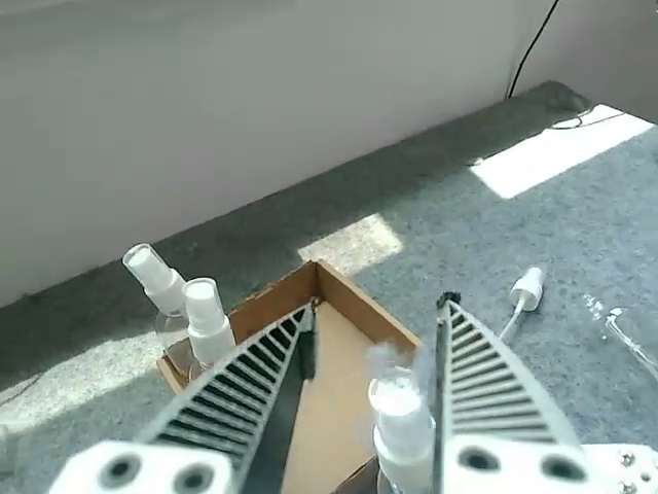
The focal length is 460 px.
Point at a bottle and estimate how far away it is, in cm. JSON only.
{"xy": [209, 329], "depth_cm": 24.8}
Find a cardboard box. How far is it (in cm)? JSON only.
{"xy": [330, 457], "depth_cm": 31.6}
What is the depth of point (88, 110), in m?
0.395
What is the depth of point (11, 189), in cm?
39.7
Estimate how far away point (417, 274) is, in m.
0.432
